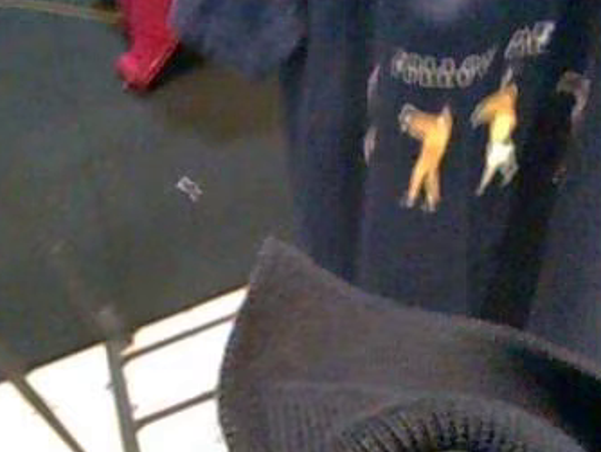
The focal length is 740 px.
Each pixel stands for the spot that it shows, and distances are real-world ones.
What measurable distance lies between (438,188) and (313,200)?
0.108m

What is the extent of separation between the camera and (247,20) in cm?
51.9

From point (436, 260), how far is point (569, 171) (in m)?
0.114

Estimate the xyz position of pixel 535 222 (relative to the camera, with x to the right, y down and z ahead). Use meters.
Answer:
(0.171, -0.002, 0.547)

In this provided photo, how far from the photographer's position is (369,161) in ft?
1.807

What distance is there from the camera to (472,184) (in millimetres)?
530

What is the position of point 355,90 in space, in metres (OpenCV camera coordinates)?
(0.038, -0.095, 0.532)

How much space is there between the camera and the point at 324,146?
56.5 cm

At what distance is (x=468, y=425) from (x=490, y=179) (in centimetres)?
47.6

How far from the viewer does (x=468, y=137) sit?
1.663 ft

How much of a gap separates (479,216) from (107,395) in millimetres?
751

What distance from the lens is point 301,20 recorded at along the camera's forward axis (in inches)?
20.26

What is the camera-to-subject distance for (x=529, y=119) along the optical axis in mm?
504

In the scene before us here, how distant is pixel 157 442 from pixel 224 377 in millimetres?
988

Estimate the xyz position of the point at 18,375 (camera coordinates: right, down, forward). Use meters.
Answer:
(-0.224, 0.118, 0.560)

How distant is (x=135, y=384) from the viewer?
1094mm

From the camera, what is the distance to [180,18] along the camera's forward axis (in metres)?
0.538
